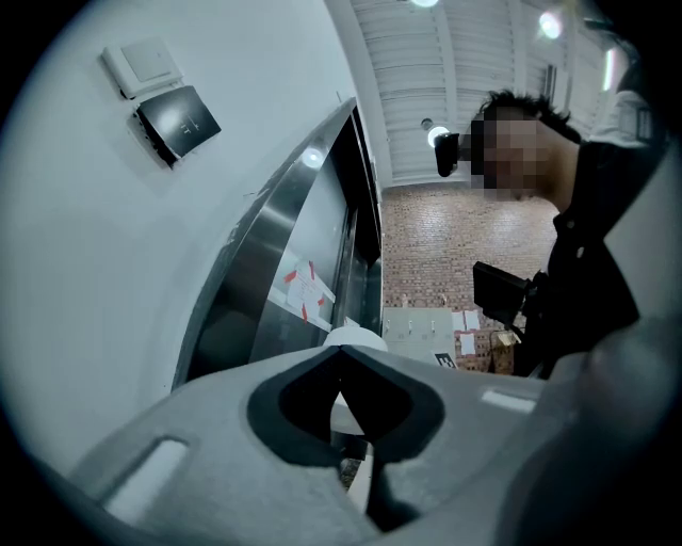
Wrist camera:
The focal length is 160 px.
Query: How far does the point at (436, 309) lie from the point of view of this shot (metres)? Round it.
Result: I'd estimate 1.90 m.
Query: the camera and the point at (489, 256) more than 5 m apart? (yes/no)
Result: no
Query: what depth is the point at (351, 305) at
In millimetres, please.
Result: About 1554 mm from the camera.
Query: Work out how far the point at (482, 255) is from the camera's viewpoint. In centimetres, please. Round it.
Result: Close to 247 cm.
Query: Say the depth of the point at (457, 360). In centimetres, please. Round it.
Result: About 179 cm from the camera.
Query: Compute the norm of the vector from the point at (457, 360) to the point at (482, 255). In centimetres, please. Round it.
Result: That's roughly 198 cm.
